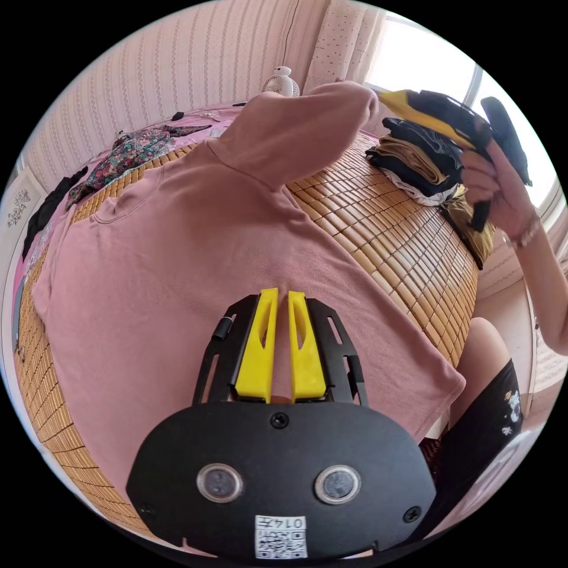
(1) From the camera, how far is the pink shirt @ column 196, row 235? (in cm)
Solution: 18.6 centimeters
